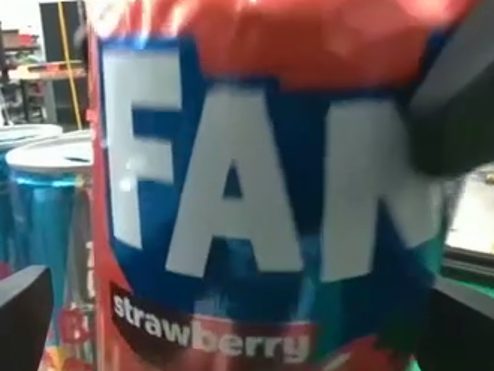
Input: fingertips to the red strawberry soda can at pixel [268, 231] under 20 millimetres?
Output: Nope.
